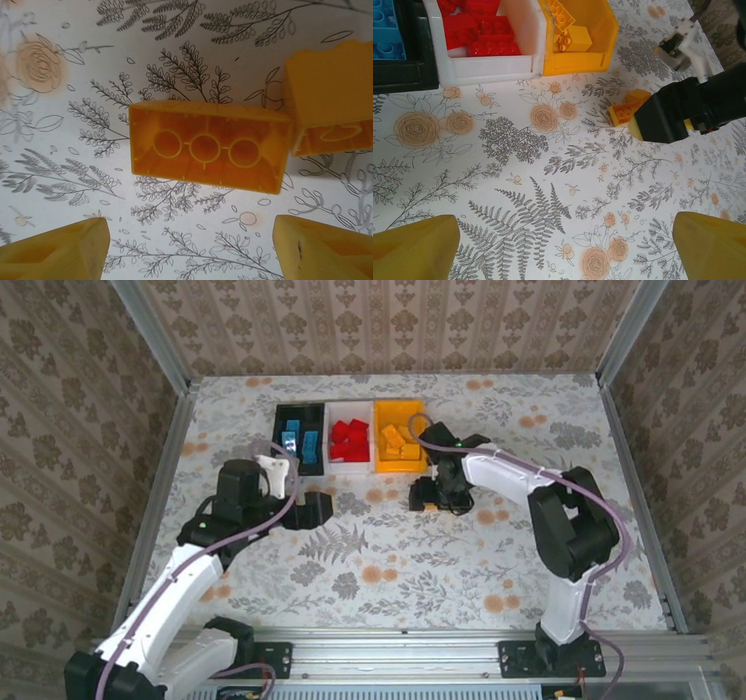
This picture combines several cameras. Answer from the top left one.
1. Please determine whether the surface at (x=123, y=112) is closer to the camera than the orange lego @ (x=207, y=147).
no
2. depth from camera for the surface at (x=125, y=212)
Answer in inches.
Maybe 6 in.
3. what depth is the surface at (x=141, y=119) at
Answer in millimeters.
95 mm.
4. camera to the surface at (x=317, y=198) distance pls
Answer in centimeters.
I'd say 11 cm.
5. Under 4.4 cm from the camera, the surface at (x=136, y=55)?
no
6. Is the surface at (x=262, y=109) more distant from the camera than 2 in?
yes
